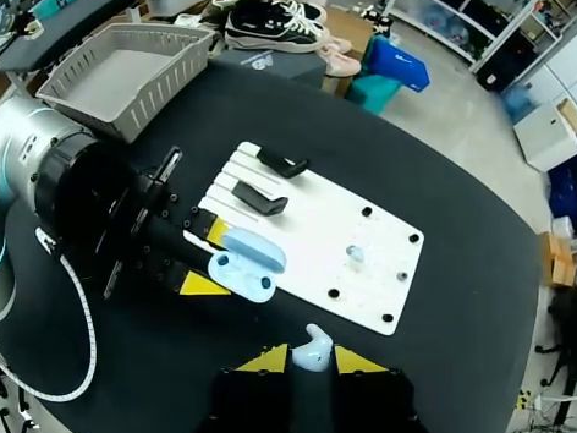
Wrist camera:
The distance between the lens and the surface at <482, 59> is 1.83 m.
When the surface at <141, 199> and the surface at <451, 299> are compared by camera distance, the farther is the surface at <451, 299>.
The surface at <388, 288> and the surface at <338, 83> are 0.99 m apart.
